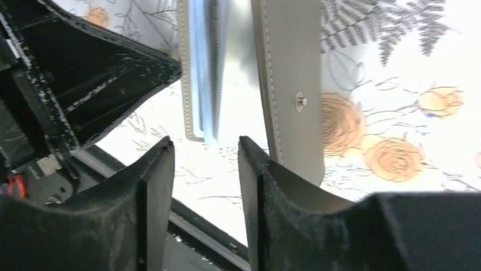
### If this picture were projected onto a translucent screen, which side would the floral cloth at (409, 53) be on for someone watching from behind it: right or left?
left

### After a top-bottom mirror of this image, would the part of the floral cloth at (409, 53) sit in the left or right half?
right

